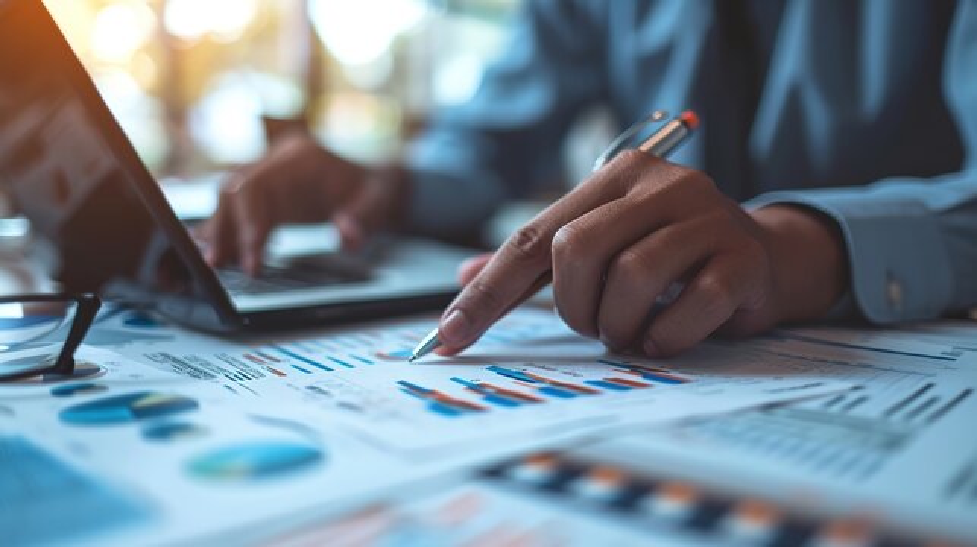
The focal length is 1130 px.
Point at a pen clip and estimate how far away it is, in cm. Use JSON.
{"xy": [628, 137], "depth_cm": 40.0}
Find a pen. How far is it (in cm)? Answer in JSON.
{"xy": [648, 145], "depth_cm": 38.9}
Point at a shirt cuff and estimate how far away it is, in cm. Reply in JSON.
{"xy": [883, 252], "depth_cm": 40.4}
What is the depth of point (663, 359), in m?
0.345
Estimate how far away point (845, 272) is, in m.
0.401
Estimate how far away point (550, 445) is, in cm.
26.3
